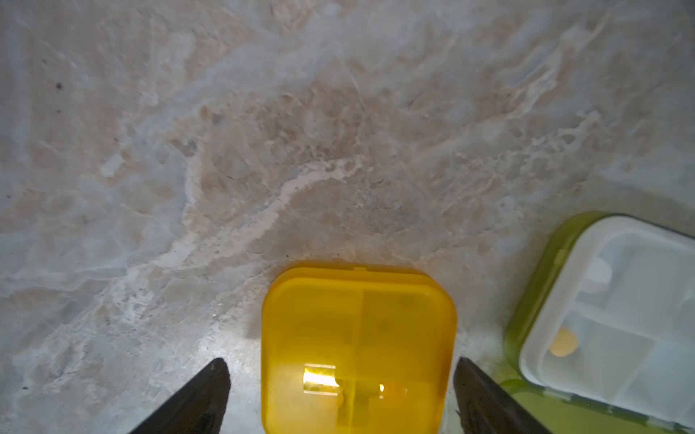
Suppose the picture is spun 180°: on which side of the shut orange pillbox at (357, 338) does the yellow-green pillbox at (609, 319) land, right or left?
left
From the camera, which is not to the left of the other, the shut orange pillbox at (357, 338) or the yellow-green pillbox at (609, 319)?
the yellow-green pillbox
